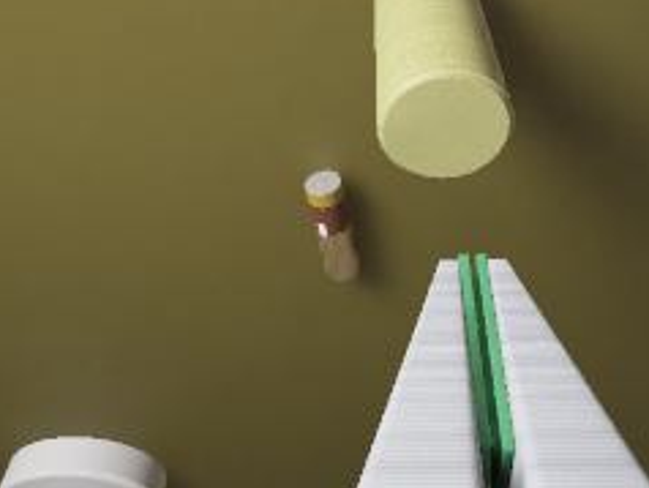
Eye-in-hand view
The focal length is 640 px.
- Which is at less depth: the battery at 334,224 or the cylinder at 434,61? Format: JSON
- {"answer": "cylinder"}
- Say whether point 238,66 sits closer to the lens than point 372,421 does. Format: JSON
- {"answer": true}
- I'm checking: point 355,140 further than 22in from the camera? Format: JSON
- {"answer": false}
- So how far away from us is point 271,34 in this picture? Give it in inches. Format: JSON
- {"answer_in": 8.1}
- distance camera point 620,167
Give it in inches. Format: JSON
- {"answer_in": 9.4}
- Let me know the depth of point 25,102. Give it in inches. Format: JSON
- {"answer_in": 9.2}
